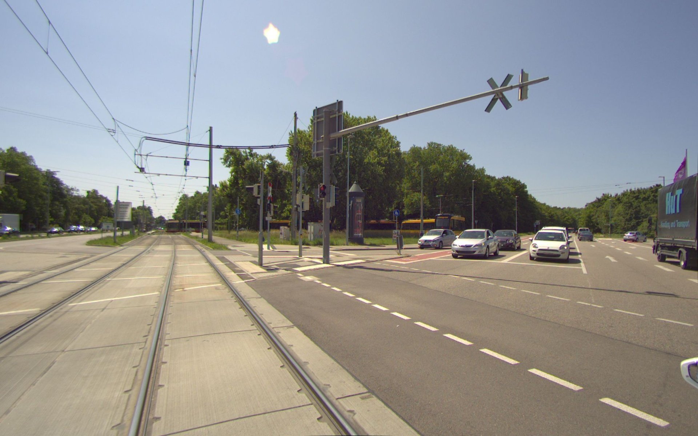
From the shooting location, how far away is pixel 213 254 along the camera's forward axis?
18313mm

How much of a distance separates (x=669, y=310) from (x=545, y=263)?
844 cm

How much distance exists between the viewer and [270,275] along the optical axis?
418 inches

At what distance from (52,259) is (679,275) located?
23161 mm

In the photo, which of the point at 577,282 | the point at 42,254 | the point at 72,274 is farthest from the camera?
the point at 42,254

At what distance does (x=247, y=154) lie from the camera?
54.3 meters

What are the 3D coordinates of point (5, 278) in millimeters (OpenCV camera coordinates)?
(-9499, 1519, 9830)

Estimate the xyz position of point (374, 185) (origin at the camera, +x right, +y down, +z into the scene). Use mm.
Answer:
(3480, -5202, 55338)

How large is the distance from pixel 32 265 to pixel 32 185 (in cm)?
8443

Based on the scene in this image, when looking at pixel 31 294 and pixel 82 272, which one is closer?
pixel 31 294

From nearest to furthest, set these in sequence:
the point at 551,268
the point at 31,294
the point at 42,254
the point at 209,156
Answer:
1. the point at 31,294
2. the point at 551,268
3. the point at 42,254
4. the point at 209,156

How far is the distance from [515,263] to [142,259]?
15.7m

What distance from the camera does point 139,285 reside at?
904 cm

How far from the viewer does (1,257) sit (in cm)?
1512

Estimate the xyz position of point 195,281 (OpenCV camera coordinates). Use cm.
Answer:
(-417, 156, 956)

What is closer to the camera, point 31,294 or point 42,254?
point 31,294

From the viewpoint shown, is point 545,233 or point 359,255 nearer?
point 359,255

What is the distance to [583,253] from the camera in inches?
826

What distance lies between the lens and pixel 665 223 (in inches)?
661

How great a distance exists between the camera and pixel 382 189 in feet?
211

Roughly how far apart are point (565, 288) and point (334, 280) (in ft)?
19.3

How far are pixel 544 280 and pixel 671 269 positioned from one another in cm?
817

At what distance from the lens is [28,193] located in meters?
77.5
